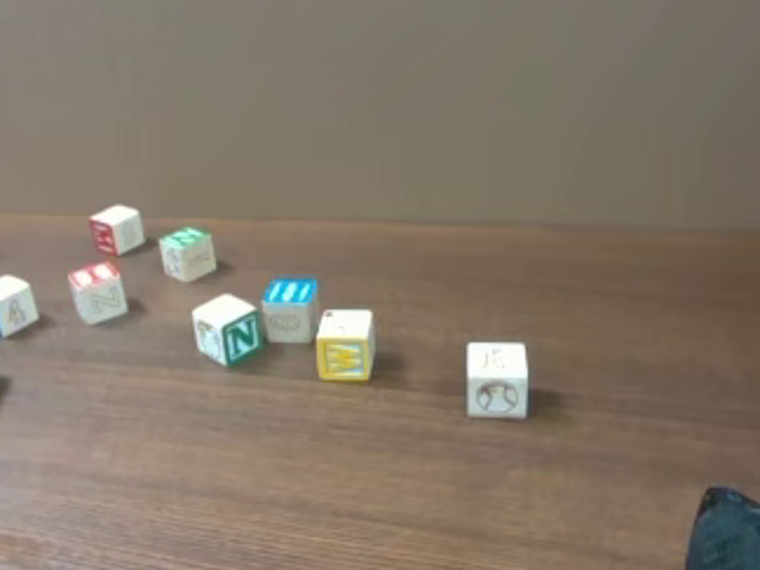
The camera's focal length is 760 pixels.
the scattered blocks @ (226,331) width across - 4.3 cm
